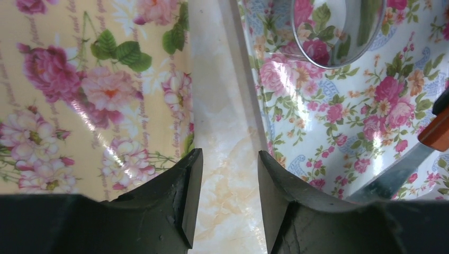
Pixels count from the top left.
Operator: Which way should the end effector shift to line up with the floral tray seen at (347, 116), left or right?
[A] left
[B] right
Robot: [B]
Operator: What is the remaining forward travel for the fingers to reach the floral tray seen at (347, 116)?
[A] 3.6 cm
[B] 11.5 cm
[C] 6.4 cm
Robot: [C]
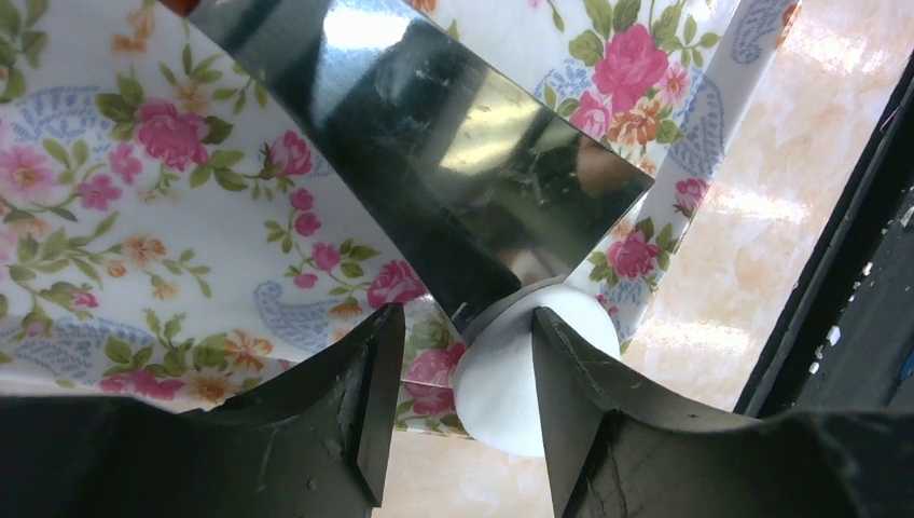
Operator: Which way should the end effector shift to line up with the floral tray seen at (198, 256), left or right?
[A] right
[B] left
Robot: [B]
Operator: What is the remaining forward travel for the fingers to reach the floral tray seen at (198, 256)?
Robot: 0.7 cm
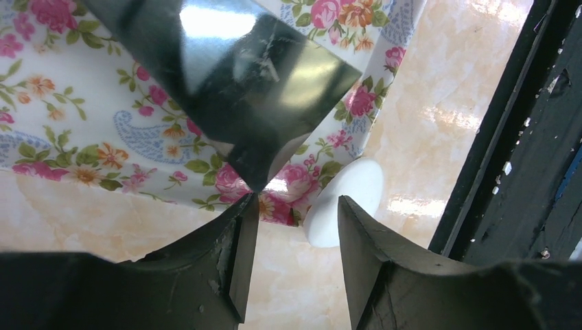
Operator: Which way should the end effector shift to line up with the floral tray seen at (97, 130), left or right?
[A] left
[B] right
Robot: [A]
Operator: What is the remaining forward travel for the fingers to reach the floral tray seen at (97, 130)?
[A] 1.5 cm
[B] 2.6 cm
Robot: [B]
